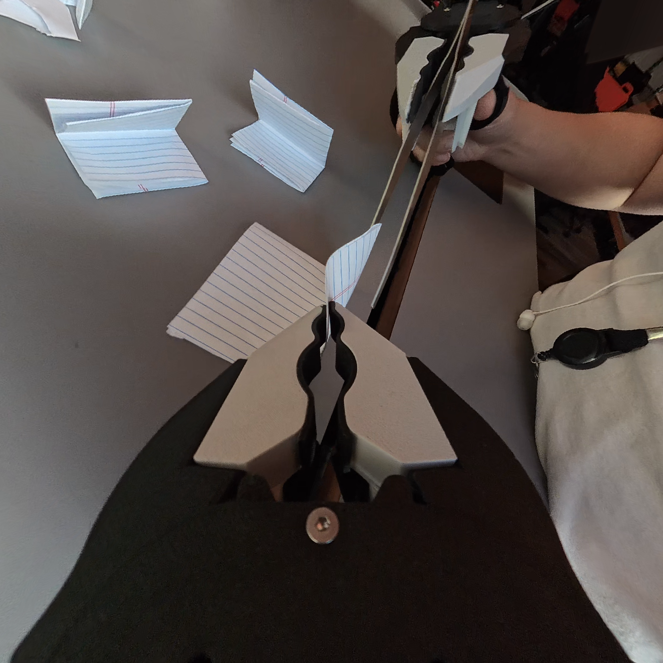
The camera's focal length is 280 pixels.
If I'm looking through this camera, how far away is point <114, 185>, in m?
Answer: 0.157 m
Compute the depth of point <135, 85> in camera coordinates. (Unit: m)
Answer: 0.195 m
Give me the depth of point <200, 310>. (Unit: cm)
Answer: 15.3 cm
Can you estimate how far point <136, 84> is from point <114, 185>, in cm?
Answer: 10.0 cm
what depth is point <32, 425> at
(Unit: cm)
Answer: 10.9 cm
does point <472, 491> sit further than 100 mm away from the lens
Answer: no
